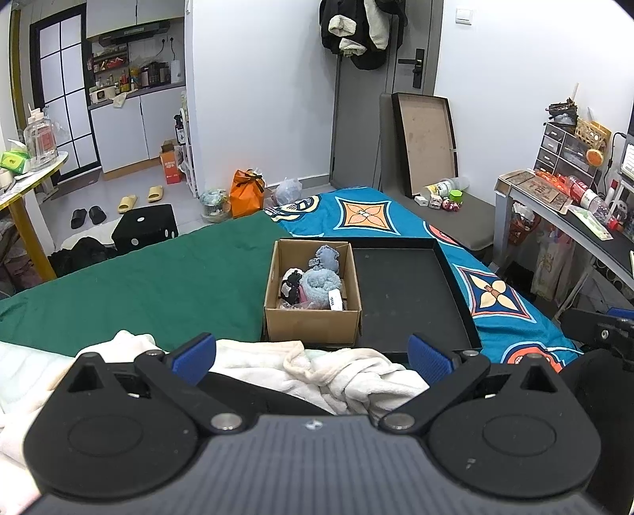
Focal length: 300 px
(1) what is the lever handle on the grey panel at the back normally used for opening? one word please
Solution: door
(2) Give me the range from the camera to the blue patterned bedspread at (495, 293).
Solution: Roughly 0.608 m
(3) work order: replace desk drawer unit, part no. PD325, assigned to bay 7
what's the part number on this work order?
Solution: part no. PD325
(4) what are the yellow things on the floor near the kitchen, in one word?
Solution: slippers
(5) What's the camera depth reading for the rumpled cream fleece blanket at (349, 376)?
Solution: Roughly 0.379 m
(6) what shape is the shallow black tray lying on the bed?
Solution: it's rectangular.
